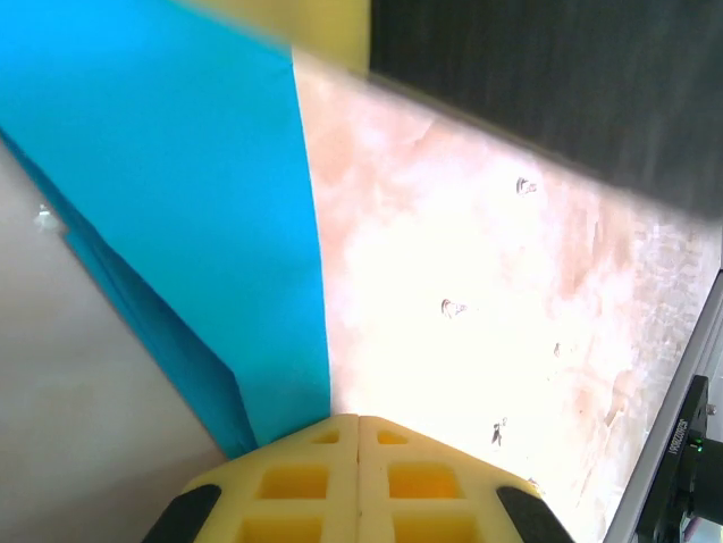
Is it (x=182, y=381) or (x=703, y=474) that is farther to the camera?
(x=703, y=474)

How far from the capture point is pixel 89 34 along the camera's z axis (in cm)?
5.5

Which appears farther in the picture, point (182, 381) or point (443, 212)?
point (443, 212)

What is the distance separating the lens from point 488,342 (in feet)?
0.451

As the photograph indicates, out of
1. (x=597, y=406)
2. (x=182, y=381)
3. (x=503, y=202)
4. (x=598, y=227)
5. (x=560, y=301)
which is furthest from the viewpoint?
(x=597, y=406)

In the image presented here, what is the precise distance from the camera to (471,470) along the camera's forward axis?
0.068 m

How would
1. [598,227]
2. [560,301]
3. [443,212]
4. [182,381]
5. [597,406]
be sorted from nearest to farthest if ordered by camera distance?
[182,381]
[443,212]
[560,301]
[598,227]
[597,406]

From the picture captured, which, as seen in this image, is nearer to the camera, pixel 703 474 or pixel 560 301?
pixel 560 301

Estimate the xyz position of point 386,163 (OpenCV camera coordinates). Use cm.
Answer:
(0.5, -2.4, 9.8)

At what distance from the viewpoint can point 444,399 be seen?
123 mm

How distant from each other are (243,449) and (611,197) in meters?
0.202

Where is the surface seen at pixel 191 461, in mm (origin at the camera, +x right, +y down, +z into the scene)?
(-28, 31, 71)

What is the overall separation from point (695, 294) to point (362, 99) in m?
0.424

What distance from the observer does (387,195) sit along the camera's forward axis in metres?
0.100

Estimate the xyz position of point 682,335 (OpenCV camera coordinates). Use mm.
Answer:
(264, 53, 366)

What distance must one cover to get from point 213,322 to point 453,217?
7.1 cm

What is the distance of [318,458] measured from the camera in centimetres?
7.1

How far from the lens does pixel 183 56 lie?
0.209ft

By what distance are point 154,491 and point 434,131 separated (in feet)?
0.310

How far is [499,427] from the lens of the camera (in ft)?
0.484

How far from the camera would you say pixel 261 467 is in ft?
0.224
